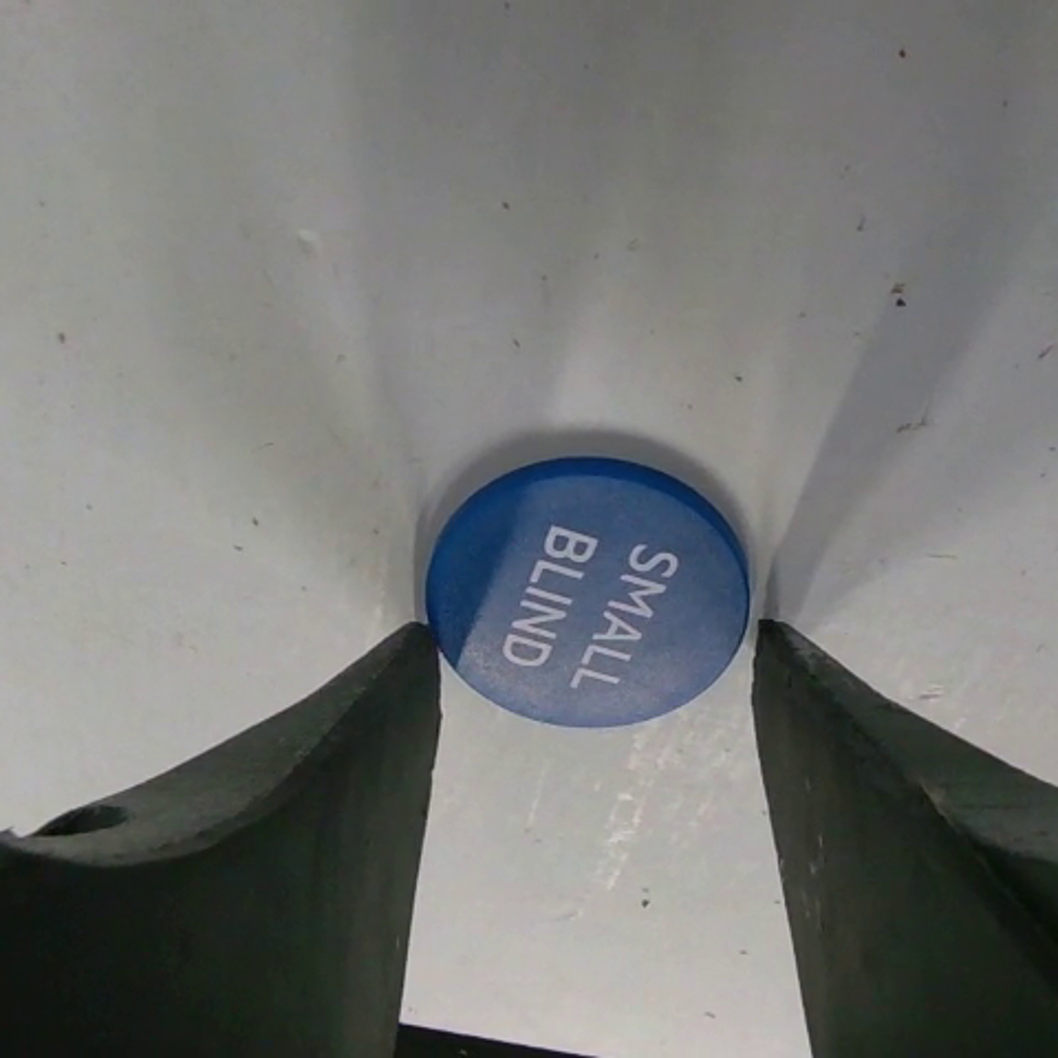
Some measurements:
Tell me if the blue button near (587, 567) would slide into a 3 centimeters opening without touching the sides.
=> No.
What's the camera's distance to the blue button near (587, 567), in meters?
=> Roughly 0.140 meters from the viewpoint.
